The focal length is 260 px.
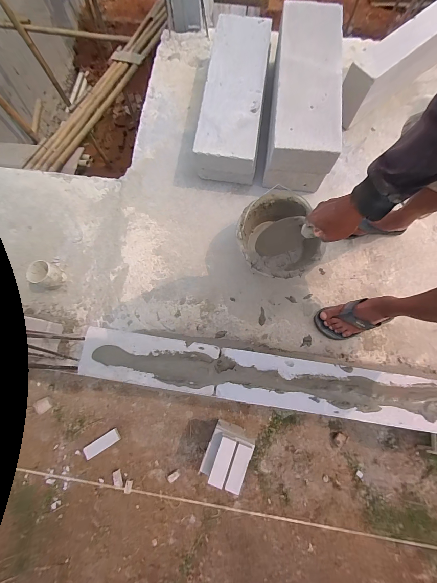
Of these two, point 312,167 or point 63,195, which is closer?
point 312,167

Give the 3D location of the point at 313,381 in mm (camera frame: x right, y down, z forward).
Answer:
(191, 180, 528)

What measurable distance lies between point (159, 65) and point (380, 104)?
0.898 meters

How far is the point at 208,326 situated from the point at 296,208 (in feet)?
1.496

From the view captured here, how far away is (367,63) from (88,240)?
1095mm

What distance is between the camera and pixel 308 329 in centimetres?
84.6

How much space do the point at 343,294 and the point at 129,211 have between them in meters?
0.794

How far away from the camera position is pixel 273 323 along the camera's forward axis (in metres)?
0.853

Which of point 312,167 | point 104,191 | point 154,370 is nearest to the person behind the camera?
point 154,370

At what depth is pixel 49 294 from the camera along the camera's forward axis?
90.8 cm

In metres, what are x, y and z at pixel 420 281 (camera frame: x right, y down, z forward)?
(0.674, -0.032, 0.879)

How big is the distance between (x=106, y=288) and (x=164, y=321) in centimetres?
22.7

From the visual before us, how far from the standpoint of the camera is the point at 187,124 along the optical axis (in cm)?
101.1

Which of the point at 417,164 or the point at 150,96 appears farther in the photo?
the point at 150,96

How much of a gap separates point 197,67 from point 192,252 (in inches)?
31.23

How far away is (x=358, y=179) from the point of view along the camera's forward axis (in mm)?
957

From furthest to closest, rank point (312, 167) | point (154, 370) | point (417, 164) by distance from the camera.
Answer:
point (312, 167) > point (154, 370) > point (417, 164)

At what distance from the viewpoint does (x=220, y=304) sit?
2.828ft

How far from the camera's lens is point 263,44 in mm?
932

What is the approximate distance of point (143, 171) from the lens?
97.5cm

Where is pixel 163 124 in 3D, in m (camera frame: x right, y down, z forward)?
(-0.213, -0.648, 1.027)

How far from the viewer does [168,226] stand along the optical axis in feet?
3.062

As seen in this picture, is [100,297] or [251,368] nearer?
[251,368]
